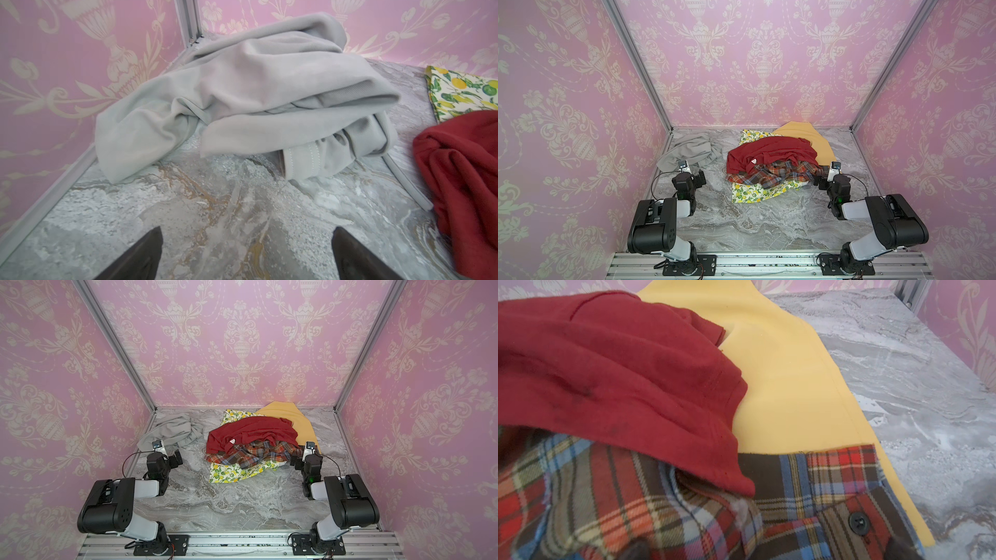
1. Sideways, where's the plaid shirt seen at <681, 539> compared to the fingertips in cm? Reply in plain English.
Estimate: 3.2 centimeters left.
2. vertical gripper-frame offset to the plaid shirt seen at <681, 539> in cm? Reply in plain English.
Just 0.3 centimeters up.
